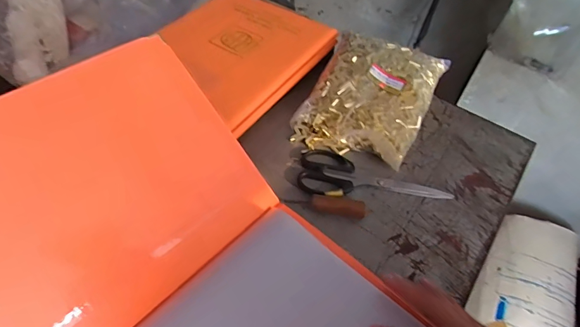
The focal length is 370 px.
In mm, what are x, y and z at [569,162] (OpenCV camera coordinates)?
(635, -2, 842)

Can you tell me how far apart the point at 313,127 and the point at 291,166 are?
0.075 m

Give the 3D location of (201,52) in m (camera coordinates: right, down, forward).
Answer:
(-0.136, -0.170, 0.568)

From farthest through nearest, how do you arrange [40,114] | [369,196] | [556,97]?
1. [556,97]
2. [369,196]
3. [40,114]

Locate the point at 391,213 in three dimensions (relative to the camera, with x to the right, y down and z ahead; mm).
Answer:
(125, 61, 456)

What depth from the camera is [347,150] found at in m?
0.520

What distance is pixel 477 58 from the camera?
820 mm

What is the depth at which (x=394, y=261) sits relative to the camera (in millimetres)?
418

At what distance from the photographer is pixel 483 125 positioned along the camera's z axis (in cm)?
55.8

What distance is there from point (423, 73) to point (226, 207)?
0.356m

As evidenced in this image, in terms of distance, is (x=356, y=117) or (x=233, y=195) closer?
(x=233, y=195)

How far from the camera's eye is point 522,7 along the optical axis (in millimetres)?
679

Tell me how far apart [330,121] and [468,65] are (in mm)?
523

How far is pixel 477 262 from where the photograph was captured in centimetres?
41.9

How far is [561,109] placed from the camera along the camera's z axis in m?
0.724

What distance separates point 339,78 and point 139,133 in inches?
11.48

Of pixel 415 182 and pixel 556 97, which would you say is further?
pixel 556 97

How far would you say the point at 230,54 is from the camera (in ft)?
1.876

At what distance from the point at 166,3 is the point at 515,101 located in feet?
2.388

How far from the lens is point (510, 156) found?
52.0 cm

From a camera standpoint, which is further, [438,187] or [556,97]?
[556,97]

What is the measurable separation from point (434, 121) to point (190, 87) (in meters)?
0.360

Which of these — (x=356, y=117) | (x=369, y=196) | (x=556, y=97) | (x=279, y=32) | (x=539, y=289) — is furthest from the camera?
(x=539, y=289)
